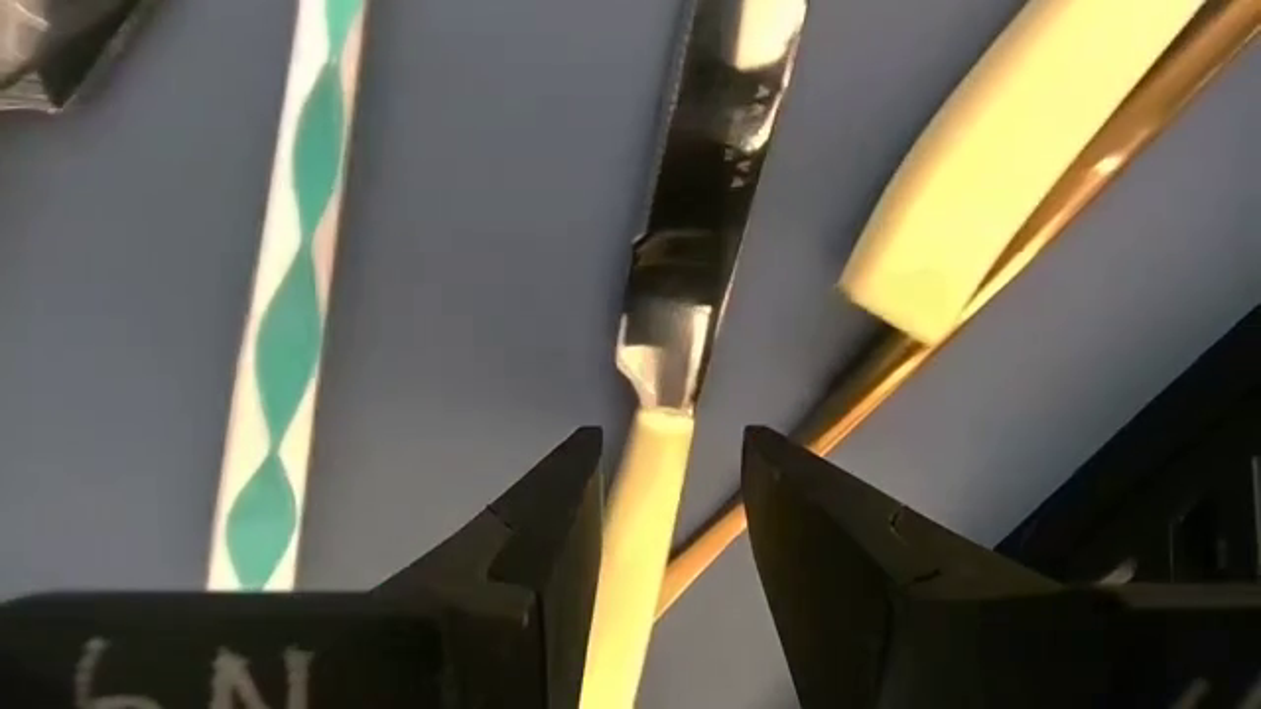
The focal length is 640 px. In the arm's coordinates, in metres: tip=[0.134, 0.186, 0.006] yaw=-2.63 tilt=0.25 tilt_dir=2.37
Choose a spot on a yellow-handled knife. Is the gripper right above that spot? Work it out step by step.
Yellow-handled knife: at (661, 426)
Going straight down, the gripper lands at: (688, 457)
Offset right in the picture ≈ -0.006 m
Offset up in the picture ≈ 0.007 m
Picture right, in the arm's axes = (cos(yaw), sin(yaw)) = (cos(-2.63), sin(-2.63)) = (-0.872, -0.490)
Picture up, in the arm's axes = (-sin(yaw), cos(yaw)) = (0.490, -0.872)
Move = offset right · picture right + offset up · picture up = -0.006 · (-0.872, -0.490) + 0.007 · (0.490, -0.872) = (0.009, -0.003) m
Target = tip + move = (0.134, 0.186) + (0.009, -0.003) = (0.143, 0.183) m
Length of the move = √(0.009² + (-0.003)²) = 0.009 m
Lined up (within 0.02 m)? 0.009 < 0.02, so yes
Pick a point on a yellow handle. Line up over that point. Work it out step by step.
Yellow handle: at (1015, 160)
Going straight down, the gripper lands at: (688, 457)
Offset right in the picture ≈ 0.042 m
Offset up in the picture ≈ 0.050 m
Picture right, in the arm's axes = (cos(yaw), sin(yaw)) = (cos(-2.63), sin(-2.63)) = (-0.872, -0.490)
Picture up, in the arm's axes = (-sin(yaw), cos(yaw)) = (0.490, -0.872)
Move = offset right · picture right + offset up · picture up = 0.042 · (-0.872, -0.490) + 0.050 · (0.490, -0.872) = (-0.012, -0.064) m
Target = tip + move = (0.134, 0.186) + (-0.012, -0.064) = (0.122, 0.122) m
Length of the move = √((-0.012)² + (-0.064)²) = 0.065 m
Lined up already (within 0.02 m)? 0.065 ≥ 0.02, so no
